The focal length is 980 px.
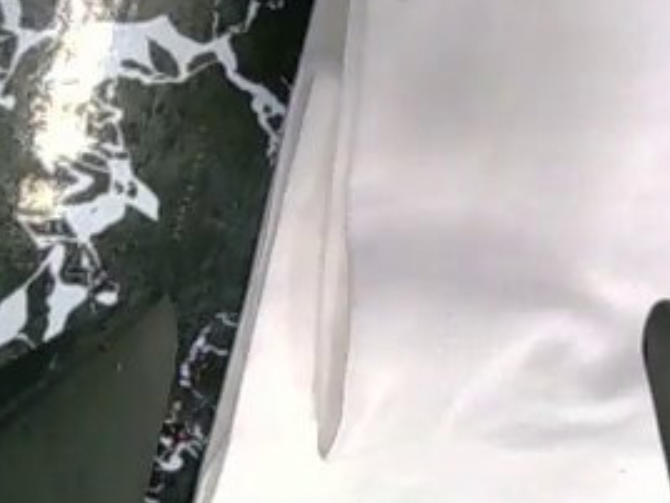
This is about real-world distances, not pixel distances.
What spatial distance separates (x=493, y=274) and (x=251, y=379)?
0.199 ft

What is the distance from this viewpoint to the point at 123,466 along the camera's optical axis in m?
0.132

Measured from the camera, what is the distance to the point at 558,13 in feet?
0.585

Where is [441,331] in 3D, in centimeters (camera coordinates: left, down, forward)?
(-2.2, 1.7, 20.3)

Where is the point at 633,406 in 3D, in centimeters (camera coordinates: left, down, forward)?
(-6.7, 3.5, 21.4)

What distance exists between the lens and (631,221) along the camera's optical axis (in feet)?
0.646

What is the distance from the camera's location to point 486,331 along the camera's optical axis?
203 millimetres

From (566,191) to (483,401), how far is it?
0.051m

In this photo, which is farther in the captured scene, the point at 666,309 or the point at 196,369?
the point at 196,369

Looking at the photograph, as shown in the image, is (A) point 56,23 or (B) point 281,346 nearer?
(A) point 56,23

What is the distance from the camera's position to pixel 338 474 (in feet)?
0.752

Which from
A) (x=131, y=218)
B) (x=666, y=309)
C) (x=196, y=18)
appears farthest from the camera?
(x=131, y=218)

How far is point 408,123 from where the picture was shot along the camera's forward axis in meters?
0.187

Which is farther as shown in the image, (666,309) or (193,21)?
(193,21)

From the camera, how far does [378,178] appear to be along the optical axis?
192 mm

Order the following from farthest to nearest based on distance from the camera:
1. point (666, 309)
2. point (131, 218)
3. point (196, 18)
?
point (131, 218) > point (196, 18) > point (666, 309)

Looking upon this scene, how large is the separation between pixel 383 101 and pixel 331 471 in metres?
0.091

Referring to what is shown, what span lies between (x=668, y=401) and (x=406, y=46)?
8.1 centimetres

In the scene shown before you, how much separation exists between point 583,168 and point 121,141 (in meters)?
0.093

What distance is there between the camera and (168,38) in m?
0.188

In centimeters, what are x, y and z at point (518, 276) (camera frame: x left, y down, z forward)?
(-3.8, 0.5, 19.9)

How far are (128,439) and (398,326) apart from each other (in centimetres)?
8.2

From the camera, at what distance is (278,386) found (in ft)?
0.725
